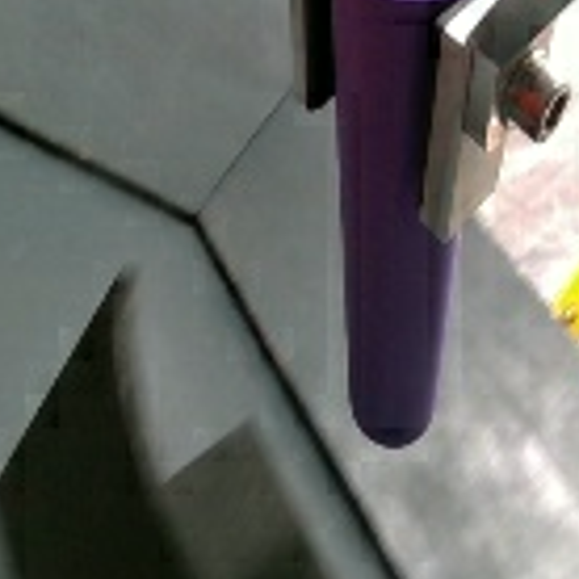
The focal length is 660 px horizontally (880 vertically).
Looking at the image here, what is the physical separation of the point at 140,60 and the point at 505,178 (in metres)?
0.340

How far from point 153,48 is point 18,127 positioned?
11.3 centimetres

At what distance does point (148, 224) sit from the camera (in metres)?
0.465

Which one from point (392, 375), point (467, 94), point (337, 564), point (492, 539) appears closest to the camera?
point (467, 94)

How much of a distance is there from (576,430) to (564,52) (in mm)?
295

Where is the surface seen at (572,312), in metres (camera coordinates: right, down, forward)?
(0.237, 0.015, 0.530)

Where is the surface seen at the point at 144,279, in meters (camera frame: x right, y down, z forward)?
(-0.087, -0.005, 0.407)

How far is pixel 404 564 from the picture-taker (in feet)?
1.240

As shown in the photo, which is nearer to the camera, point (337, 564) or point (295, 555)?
point (295, 555)

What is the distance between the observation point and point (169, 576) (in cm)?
17.7

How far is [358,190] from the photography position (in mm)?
145

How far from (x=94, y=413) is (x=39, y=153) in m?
0.245

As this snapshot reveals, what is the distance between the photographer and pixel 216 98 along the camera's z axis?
0.529 meters

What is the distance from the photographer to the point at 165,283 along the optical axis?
0.425m

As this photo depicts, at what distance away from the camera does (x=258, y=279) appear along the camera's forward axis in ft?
1.587

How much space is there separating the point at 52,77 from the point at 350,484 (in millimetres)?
262

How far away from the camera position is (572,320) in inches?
20.84

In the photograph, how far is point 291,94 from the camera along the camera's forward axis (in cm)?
59.7

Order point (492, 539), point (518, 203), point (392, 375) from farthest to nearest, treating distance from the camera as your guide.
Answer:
point (518, 203) → point (492, 539) → point (392, 375)

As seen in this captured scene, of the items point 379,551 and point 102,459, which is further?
point 379,551

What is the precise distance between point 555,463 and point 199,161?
0.307 meters

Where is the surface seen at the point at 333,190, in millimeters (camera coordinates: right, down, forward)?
(37, -60, 533)

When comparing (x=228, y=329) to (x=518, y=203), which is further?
(x=518, y=203)
